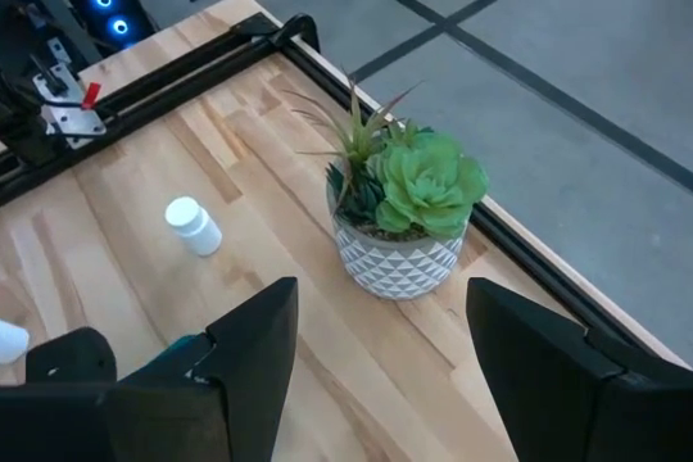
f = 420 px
1. Follow the gripper's pointing line: does it get within 5 cm of the plant pot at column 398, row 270?
no
2. What is the projected distance from the fingertips to the plant pot along the approach direction, in centimeters?
24.1 cm
